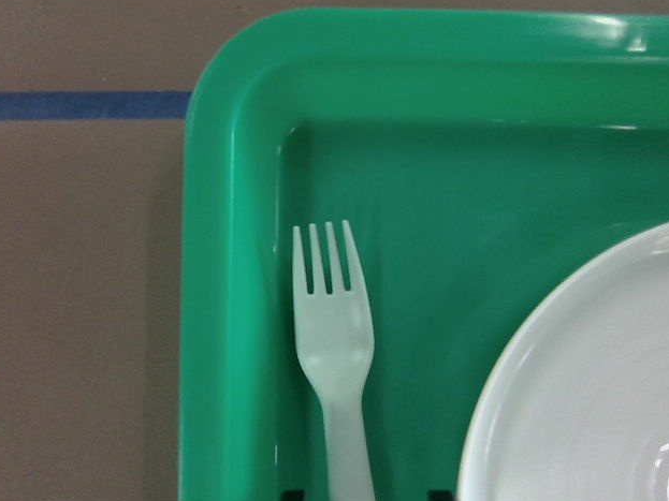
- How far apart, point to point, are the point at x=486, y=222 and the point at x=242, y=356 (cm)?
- 9.3 centimetres
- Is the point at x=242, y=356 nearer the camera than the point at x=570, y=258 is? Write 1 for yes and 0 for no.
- 1
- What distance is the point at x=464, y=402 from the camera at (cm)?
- 16.9 centimetres
